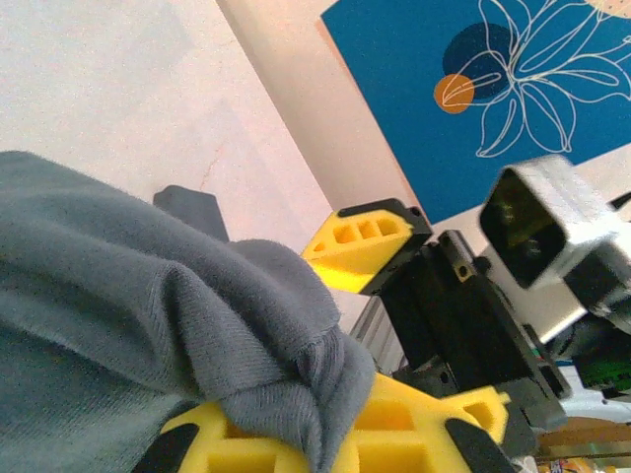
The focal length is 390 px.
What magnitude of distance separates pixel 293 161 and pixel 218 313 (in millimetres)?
597

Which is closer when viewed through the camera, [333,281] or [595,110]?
[333,281]

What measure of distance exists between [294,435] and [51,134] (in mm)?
374

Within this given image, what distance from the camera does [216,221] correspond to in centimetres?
45.0

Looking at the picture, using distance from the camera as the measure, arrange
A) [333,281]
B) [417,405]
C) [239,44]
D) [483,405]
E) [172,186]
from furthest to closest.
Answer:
1. [239,44]
2. [172,186]
3. [333,281]
4. [483,405]
5. [417,405]

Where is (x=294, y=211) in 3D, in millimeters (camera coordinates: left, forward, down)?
(33, 596, -38)

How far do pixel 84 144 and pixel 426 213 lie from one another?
0.546m

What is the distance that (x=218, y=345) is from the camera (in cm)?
7.1

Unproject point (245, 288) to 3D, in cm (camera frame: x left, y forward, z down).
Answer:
(1.4, 7.9, 1.1)

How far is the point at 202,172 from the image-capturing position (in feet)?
1.531

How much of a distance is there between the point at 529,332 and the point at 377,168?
1.792ft

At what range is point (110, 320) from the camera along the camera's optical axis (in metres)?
0.082

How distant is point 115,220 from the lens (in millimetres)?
91

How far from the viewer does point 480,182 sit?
65.2 centimetres

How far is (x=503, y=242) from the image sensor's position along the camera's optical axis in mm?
173

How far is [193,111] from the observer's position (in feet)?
1.626

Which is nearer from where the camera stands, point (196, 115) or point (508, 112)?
point (196, 115)
